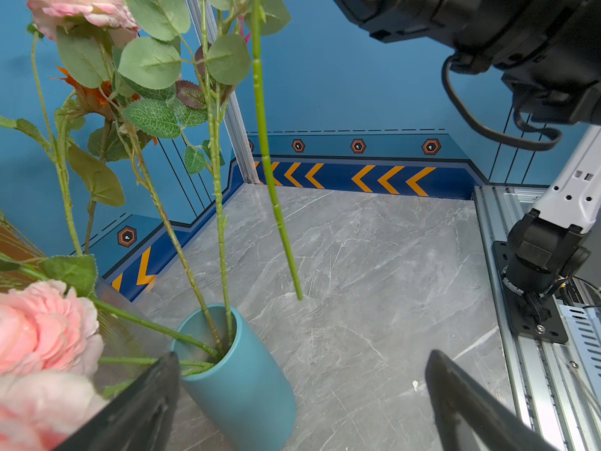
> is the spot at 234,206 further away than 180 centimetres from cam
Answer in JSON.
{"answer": false}
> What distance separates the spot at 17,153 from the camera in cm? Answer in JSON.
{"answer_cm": 41}
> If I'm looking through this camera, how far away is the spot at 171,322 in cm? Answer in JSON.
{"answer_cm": 53}
